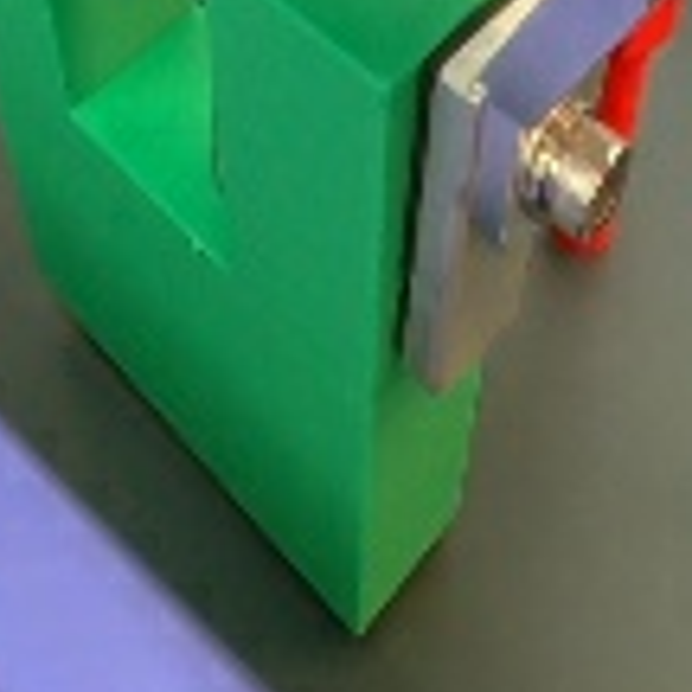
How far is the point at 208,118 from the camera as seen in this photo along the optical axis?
0.182 m

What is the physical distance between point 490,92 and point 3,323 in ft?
0.501

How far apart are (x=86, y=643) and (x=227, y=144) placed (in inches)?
2.23

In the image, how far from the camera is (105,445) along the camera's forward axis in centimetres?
21.5

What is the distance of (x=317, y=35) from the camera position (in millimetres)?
119

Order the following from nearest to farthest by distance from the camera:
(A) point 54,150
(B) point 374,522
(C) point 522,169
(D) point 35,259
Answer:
1. (C) point 522,169
2. (B) point 374,522
3. (A) point 54,150
4. (D) point 35,259

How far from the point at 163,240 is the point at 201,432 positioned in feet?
0.128

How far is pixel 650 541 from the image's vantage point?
0.664 feet

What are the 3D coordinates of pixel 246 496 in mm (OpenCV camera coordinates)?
(-20, 23, 198)

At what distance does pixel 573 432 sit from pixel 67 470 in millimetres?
108

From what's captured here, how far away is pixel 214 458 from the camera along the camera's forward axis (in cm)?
20.3

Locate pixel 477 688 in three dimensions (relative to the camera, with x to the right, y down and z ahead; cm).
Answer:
(2.5, 4.8, 18.7)

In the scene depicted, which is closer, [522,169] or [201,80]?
[522,169]

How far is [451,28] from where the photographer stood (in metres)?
0.120

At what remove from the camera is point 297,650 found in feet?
0.628

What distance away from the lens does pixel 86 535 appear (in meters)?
0.141

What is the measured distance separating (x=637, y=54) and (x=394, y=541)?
8.8 cm

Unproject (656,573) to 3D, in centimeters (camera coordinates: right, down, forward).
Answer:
(6.1, 3.4, 19.9)

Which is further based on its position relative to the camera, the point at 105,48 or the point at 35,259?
the point at 35,259

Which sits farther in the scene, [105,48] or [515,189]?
[105,48]

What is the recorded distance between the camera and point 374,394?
149 mm

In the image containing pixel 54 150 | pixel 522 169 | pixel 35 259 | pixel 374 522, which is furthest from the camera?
pixel 35 259

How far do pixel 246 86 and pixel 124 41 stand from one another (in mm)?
59
